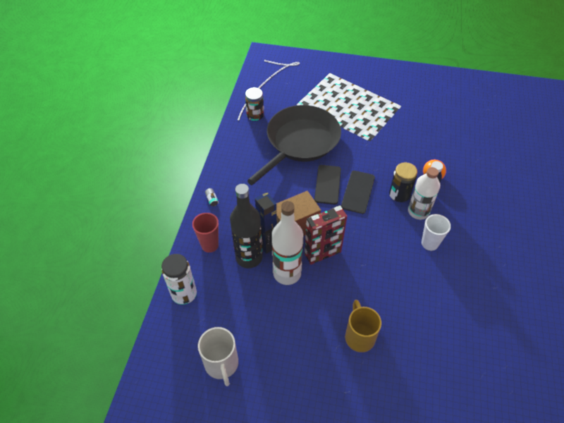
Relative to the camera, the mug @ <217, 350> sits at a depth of 1.28 m.
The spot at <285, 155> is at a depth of 1.61 m.
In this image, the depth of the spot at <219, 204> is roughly 1.55 m.
